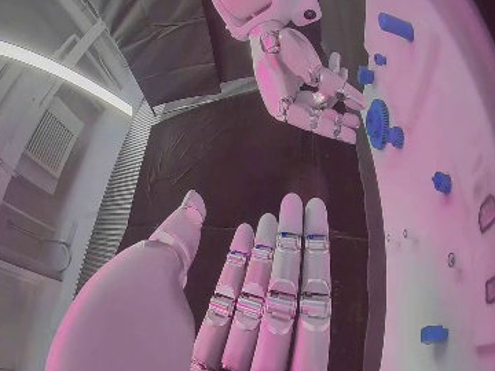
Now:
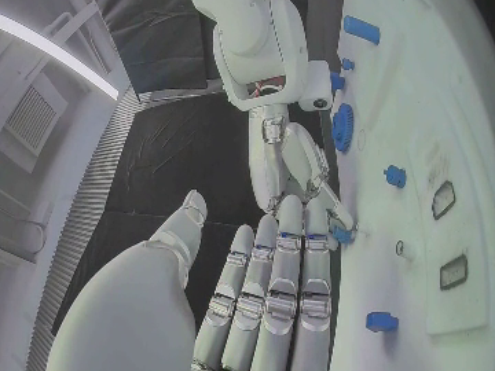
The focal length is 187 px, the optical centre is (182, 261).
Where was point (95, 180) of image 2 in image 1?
[116, 196]
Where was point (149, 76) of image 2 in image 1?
[161, 88]
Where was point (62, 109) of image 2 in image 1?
[79, 130]
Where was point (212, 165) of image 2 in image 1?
[234, 171]
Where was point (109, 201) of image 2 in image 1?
[131, 216]
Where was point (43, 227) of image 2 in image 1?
[68, 246]
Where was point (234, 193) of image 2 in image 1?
[259, 197]
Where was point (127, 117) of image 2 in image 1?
[143, 131]
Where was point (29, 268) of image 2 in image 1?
[56, 286]
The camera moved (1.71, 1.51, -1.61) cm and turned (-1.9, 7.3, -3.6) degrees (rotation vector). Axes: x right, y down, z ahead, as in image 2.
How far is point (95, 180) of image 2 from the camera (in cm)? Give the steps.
Match in image 1: (116, 196)
Lens distortion: too large to triangulate
Depth by eye ≈ 137.9 cm
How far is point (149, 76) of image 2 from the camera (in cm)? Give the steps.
Match in image 1: (161, 88)
Lens distortion: too large to triangulate
Depth by eye ≈ 106.8 cm
